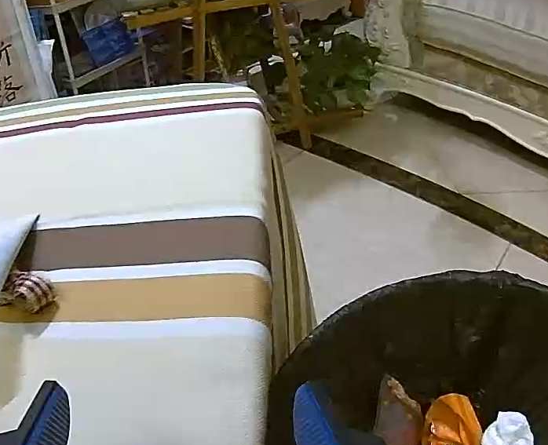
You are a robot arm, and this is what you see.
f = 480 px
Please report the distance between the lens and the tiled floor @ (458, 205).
123.9 cm.
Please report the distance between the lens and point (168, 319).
17.9 cm.
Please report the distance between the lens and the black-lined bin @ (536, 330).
28.8 cm.
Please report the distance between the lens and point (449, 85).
141.2 cm.
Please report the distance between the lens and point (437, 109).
163.6 cm.
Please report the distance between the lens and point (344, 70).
135.3 cm.
